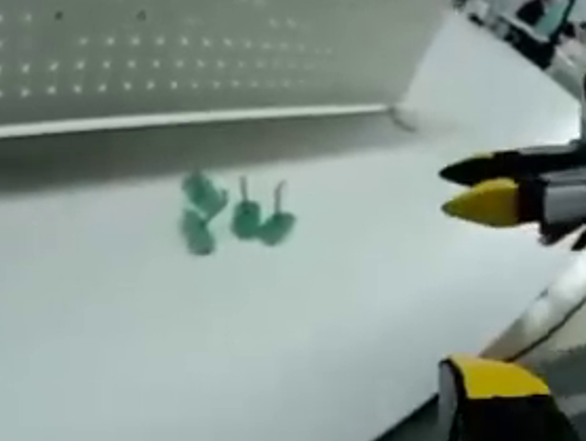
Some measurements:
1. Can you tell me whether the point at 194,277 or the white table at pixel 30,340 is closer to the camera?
The white table at pixel 30,340 is the nearer one.
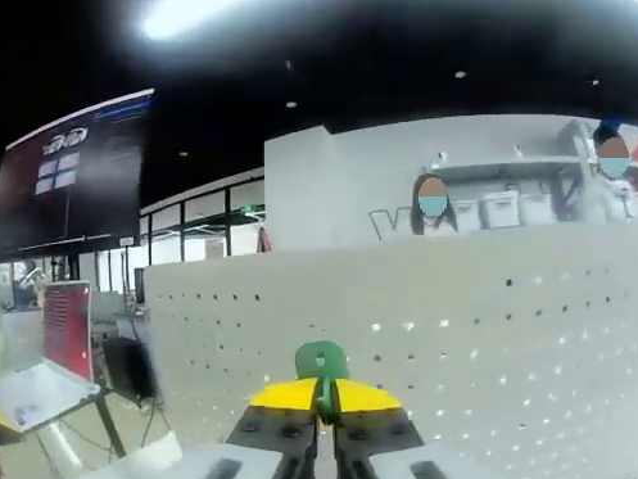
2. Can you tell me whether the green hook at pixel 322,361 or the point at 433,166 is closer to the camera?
The green hook at pixel 322,361 is the nearer one.
